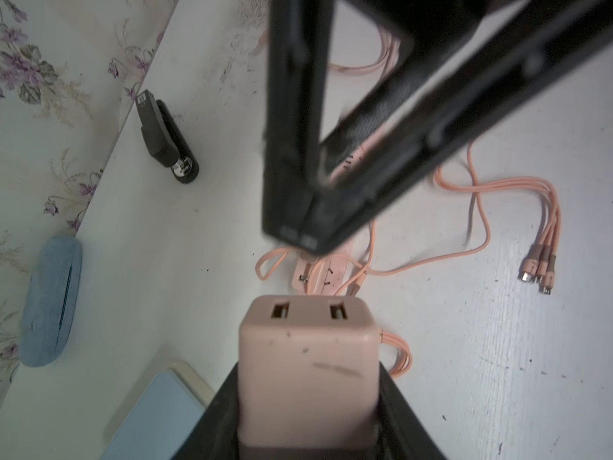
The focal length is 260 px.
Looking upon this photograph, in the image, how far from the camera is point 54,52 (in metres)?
0.363

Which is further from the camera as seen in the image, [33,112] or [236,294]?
[33,112]

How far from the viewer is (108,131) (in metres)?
0.443

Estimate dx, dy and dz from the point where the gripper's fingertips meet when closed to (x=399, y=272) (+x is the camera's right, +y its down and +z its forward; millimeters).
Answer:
(103, -4, 194)

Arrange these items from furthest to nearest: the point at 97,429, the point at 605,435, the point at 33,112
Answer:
the point at 33,112, the point at 97,429, the point at 605,435

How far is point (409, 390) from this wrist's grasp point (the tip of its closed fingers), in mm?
223

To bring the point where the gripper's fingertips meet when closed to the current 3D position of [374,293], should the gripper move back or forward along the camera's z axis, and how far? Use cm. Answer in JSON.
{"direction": "forward", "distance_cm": 19.5}

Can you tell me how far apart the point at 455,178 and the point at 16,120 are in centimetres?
56.1

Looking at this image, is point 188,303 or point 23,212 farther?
point 23,212

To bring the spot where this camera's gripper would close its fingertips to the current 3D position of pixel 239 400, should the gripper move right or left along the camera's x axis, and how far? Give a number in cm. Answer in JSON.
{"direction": "left", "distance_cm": 2.1}

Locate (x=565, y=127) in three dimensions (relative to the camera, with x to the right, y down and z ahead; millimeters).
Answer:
(295, -110, 287)

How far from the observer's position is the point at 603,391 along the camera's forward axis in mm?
233

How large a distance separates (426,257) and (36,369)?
1.744 ft

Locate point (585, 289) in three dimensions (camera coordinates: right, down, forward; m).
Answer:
(0.277, 0.055, 0.251)

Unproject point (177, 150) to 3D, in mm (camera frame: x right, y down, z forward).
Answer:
(-169, -97, 339)

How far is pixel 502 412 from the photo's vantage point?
0.802 feet

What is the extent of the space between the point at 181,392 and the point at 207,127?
329 millimetres

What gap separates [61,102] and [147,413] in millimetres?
416

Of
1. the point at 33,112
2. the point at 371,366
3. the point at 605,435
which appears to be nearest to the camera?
the point at 371,366

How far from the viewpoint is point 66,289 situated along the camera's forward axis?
35.5 centimetres

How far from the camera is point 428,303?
277mm

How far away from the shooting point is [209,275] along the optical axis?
0.337 m

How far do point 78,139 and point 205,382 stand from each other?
1.296 feet

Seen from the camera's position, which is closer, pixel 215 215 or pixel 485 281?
pixel 485 281

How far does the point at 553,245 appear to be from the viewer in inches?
10.29

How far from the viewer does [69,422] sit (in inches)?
13.11

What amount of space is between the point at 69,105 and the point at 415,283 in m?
0.537
